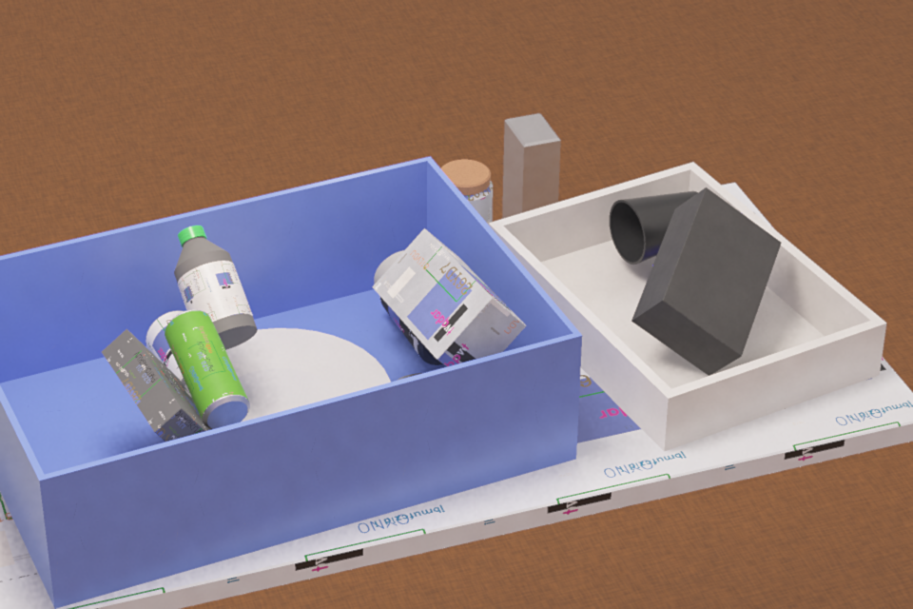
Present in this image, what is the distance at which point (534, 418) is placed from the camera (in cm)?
255.1

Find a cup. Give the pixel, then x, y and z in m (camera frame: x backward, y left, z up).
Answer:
(643,224), at (-2.833, -0.226, 0.097)

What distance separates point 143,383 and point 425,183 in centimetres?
51.4

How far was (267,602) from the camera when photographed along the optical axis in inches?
149.32

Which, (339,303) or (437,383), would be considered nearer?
(437,383)

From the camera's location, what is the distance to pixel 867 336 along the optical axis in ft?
8.85

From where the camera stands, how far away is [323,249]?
281.1cm

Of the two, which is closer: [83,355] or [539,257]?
[83,355]

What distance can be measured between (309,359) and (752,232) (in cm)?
54.3

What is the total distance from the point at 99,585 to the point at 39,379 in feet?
1.26

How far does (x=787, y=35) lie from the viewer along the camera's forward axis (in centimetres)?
536.7

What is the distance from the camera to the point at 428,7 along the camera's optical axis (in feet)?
17.93

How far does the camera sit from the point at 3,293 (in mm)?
2650

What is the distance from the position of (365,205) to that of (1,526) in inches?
23.44

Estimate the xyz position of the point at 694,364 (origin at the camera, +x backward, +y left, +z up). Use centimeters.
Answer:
(-273.0, -27.7, -7.0)

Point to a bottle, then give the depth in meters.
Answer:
(213, 286), 2.585 meters

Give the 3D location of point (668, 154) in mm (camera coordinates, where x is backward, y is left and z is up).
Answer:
(-4937, -445, 315)

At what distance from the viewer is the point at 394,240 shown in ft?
9.35

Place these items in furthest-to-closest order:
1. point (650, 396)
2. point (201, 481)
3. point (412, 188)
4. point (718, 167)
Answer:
point (718, 167) > point (412, 188) > point (650, 396) > point (201, 481)
